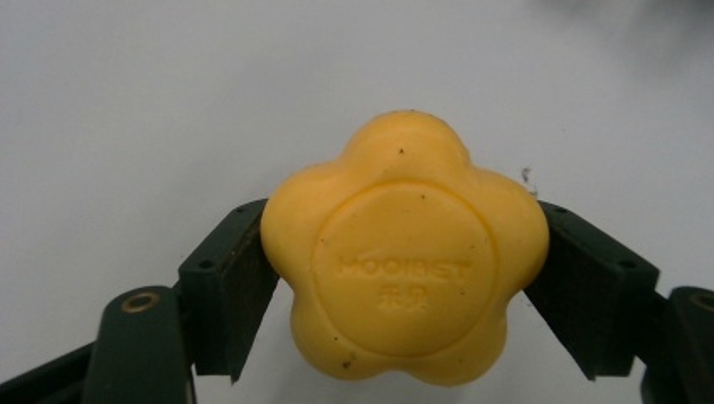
distance between the yellow flower-shaped soap seen at column 404, row 253 and the spot at pixel column 570, row 41 (centimeters) = 17.9
the yellow flower-shaped soap seen at column 404, row 253 distance from viewpoint (centimeters) = 6.9
camera-to-spot at pixel column 612, row 170 distance (centimeters) = 15.9
the spot at pixel column 202, row 177 depth (from camera) (centimeters) = 16.2
the spot at pixel column 218, row 86 camera range (centimeters) = 18.0
